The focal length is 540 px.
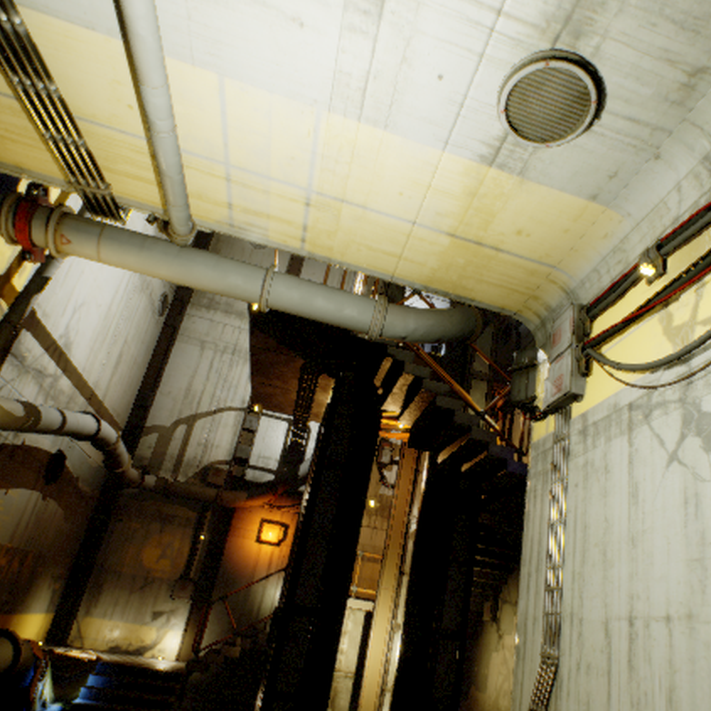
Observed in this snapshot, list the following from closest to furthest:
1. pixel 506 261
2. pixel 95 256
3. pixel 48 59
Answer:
1. pixel 48 59
2. pixel 506 261
3. pixel 95 256

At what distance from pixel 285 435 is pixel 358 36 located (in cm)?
1506

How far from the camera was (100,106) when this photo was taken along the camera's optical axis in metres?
5.83

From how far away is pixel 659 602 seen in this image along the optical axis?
358cm

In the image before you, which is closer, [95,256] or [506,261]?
[506,261]

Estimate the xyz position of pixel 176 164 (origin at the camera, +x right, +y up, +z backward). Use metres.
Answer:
(-1.77, 1.89, -5.94)

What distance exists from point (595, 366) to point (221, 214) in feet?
15.3

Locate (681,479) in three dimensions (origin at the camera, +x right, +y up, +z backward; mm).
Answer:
(2458, -930, -3744)

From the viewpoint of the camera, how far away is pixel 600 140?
4794 millimetres

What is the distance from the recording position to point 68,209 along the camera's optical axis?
725cm

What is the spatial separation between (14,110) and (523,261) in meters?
5.55

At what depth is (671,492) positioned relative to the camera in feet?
12.5

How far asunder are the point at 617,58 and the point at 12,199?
6.65 m

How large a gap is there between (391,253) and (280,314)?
4.38 meters

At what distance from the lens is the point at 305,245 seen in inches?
275

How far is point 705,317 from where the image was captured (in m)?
4.03

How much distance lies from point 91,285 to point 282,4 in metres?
10.3

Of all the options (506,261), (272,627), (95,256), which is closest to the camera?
(506,261)

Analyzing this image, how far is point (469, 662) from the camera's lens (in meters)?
14.6

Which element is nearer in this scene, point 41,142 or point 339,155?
point 339,155

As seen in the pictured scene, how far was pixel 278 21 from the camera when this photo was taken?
4.63m

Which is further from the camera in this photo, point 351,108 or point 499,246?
point 499,246

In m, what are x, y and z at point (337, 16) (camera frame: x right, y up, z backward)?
(-0.10, 2.55, -4.47)
